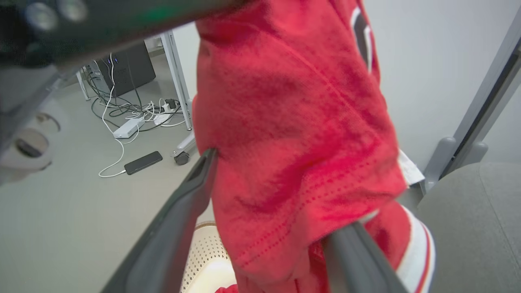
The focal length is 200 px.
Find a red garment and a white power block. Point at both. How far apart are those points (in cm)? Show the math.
Red garment: at (320, 145), depth ≈ 7.6 cm
White power block: at (123, 132), depth ≈ 111.9 cm
Gap in the image plane ≈ 79.6 cm
Depth gap = 111.9 - 7.6 = 104.3 cm
Straight-line distance = √(gap in the image plane² + depth gap²) = √(79.6² + 104.3²) = 131.2 cm
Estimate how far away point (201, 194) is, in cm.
8.0
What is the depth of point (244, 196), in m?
0.092
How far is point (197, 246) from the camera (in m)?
0.487
